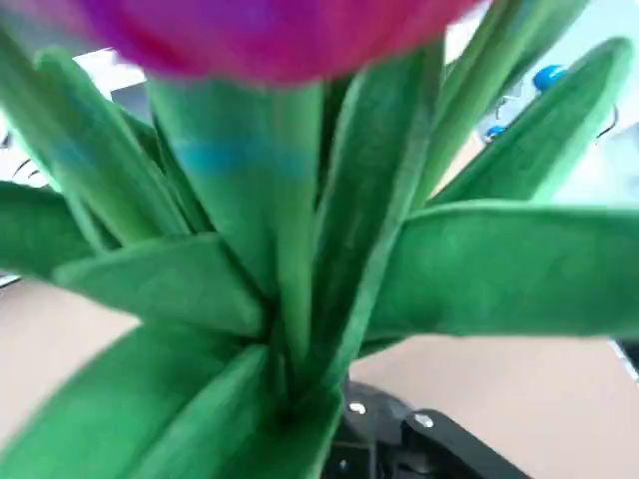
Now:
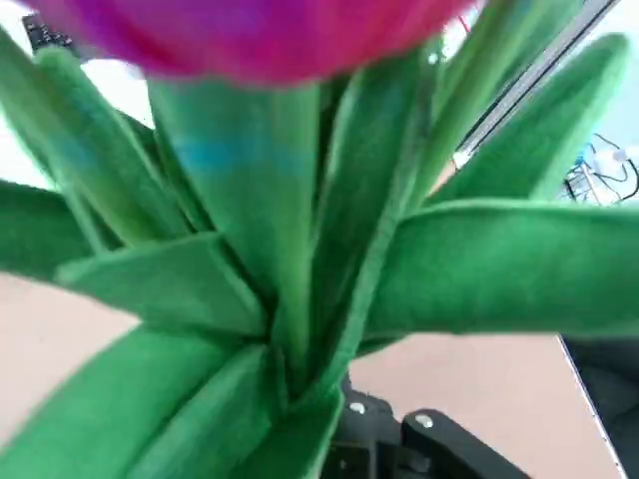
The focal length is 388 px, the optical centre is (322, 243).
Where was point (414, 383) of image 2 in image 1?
[440, 356]
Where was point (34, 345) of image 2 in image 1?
[29, 390]
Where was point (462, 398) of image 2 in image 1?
[490, 363]
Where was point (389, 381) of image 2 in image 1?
[414, 359]
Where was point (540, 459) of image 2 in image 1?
[575, 409]
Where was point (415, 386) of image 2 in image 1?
[441, 359]
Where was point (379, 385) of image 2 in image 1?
[405, 365]
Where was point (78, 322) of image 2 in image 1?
[73, 357]
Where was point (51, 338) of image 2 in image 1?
[47, 379]
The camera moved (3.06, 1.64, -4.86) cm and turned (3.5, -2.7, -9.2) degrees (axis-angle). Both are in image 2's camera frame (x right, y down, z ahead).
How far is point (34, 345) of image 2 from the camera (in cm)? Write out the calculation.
Same point in image 1: (29, 390)
Lens distortion: small
Corrected for the turn = (29, 390) rotated by (-3.5, 2.7, 9.2) degrees = (30, 365)
Disparity in y = 365 - 345 = 20 px
Pixels from centre = 365 - 243 = 122 px
Depth = (focal length * move down - pixels from centre * move ahead) / disparity = (388 * 1.64 - 122 * (-4.86)) / 20 = (636.32 - (-592.92)) / 20 = 1229.24 / 20 = 61.5 cm
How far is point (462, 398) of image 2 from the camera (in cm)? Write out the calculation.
Same point in image 1: (490, 363)
Lens distortion: small
Corrected for the turn = (490, 363) rotated by (-3.5, 2.7, 9.2) degrees = (492, 421)
Disparity in x = 492 - 462 = 30 px
Pixels from centre = 492 - 322 = 170 px
Depth = (focal length * move right - pixels from centre * move ahead) / disparity = (388 * 3.06 - 170 * (-4.86)) / 30 = (1187.28 - (-826.2)) / 30 = 2013.48 / 30 = 67.1 cm
